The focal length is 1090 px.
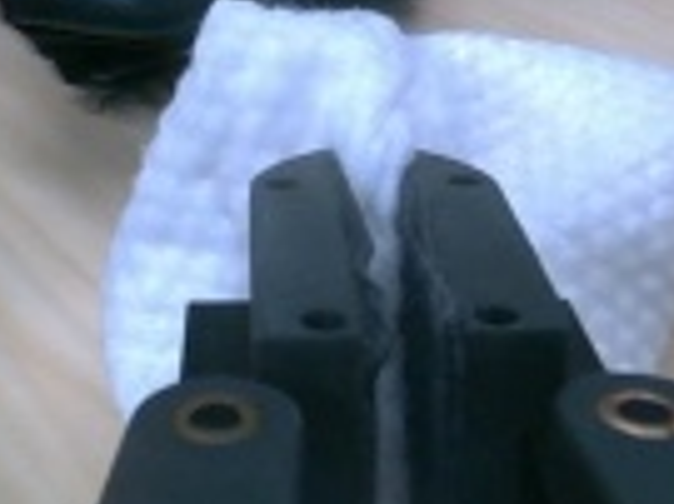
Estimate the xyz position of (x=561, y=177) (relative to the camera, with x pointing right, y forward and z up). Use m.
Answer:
(0.024, 0.117, 0.008)

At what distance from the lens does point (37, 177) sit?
7.27 inches

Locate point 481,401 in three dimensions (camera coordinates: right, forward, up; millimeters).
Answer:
(9, 70, -9)

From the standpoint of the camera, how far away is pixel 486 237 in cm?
8.1

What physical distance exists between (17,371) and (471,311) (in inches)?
4.39

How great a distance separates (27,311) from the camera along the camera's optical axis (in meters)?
0.17

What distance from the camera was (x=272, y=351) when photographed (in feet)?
0.23

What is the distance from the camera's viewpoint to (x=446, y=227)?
82 mm

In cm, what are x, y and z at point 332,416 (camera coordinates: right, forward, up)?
(0.0, 7.0, -1.0)

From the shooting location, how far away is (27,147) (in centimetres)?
18.8

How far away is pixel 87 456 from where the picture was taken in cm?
15.6

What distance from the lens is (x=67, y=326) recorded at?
167mm

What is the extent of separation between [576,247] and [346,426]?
0.05 meters

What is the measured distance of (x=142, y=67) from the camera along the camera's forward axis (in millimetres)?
172

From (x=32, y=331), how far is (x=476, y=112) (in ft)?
0.27
